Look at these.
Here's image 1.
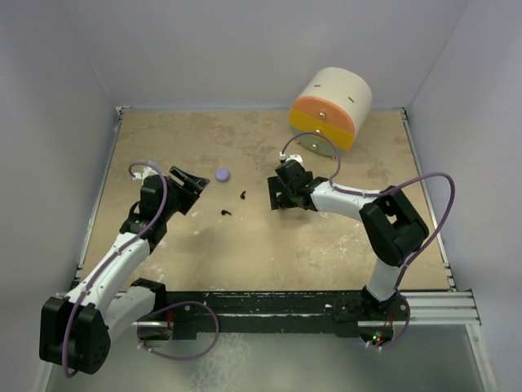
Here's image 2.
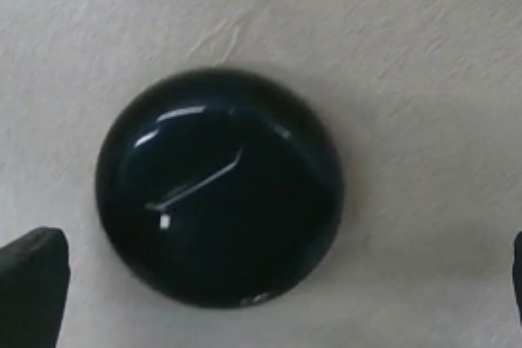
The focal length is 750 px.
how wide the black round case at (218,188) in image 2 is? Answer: 48 millimeters
